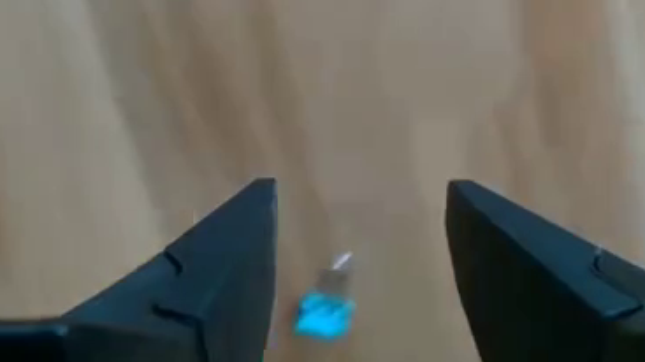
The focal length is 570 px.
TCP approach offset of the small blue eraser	62 millimetres
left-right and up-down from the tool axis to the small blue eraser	8 millimetres left, 79 millimetres down
